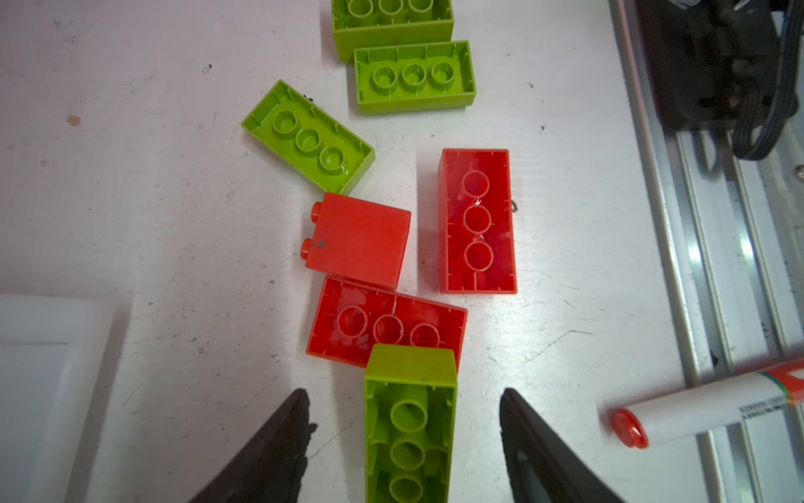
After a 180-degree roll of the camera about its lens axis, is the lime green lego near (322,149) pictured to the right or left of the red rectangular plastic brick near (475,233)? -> Right.
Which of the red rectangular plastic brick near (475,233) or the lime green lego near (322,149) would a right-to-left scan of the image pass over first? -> The red rectangular plastic brick.
